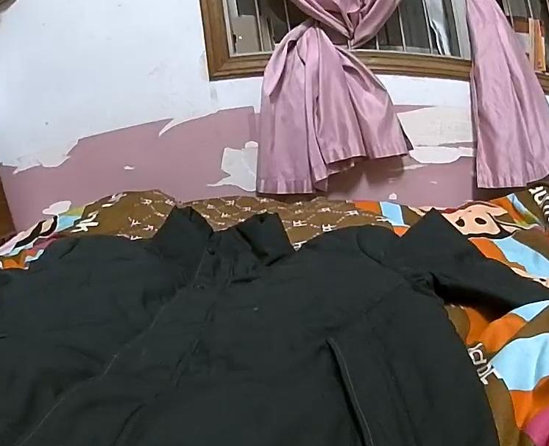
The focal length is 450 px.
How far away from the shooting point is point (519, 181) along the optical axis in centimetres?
139.2

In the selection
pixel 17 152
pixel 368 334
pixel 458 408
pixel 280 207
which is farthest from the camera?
pixel 17 152

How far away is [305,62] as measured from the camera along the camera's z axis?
1.408 meters

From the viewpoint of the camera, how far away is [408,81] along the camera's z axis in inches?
57.33

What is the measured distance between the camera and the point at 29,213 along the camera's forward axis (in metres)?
1.602

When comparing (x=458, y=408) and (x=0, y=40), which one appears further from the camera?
(x=0, y=40)

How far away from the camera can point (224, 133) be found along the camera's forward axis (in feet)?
5.010

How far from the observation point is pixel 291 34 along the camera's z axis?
1.445m

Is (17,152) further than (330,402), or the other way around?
(17,152)

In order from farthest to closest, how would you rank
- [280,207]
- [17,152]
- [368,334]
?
[17,152] → [280,207] → [368,334]

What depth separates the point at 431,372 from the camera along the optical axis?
30.4 cm

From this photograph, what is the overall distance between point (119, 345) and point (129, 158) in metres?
1.314

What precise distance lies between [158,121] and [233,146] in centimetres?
27.6

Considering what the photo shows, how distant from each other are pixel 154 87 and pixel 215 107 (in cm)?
22.7

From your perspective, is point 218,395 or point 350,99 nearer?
point 218,395

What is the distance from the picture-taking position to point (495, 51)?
1364 mm

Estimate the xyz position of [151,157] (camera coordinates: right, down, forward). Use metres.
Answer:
(-0.418, -0.245, 1.552)

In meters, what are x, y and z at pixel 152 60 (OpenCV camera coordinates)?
(-0.391, -0.594, 1.492)

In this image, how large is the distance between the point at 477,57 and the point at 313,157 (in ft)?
2.336

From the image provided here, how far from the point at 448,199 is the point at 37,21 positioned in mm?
1610

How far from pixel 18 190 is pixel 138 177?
513mm

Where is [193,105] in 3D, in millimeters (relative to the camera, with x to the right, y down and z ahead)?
(-258, -415, 1516)

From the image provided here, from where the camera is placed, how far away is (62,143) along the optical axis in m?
1.547
